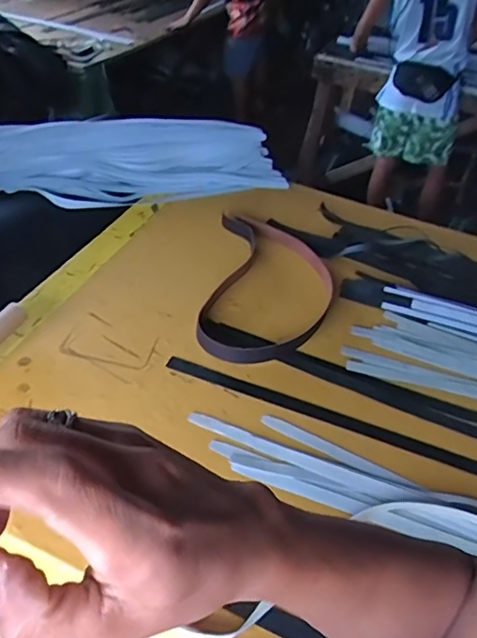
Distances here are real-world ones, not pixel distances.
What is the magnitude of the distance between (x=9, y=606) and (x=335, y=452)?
717 millimetres

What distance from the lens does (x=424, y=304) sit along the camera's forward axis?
44.05 inches

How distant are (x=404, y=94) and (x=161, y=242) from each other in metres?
1.59

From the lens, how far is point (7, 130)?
4.271ft

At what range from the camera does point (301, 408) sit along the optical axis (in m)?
0.90

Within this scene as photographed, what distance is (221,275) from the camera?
112.3 cm

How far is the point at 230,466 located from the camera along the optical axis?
81.7cm

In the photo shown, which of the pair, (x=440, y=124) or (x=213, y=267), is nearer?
(x=213, y=267)

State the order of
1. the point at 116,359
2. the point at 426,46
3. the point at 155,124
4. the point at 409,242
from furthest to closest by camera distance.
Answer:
1. the point at 426,46
2. the point at 155,124
3. the point at 409,242
4. the point at 116,359

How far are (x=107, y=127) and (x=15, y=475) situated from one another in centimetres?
143.4

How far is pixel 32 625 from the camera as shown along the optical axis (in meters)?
0.18

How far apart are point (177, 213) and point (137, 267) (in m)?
0.25

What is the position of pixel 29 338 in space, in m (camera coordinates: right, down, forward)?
(-0.377, 0.035, 0.951)

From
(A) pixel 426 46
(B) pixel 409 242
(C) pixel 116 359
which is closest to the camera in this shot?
(C) pixel 116 359

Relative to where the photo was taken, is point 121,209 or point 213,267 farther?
point 121,209

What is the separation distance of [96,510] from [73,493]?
0.40 inches

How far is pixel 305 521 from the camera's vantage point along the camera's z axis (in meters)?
0.29

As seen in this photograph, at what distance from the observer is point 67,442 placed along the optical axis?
188mm

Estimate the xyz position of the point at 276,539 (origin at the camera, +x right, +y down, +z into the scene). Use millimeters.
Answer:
(18, 106, 254)

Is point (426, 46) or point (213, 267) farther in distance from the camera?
point (426, 46)

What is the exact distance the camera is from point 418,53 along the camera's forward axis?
234.1cm

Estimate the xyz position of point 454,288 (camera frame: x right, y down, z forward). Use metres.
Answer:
(0.494, -0.069, 1.239)

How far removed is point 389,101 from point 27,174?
1.77m
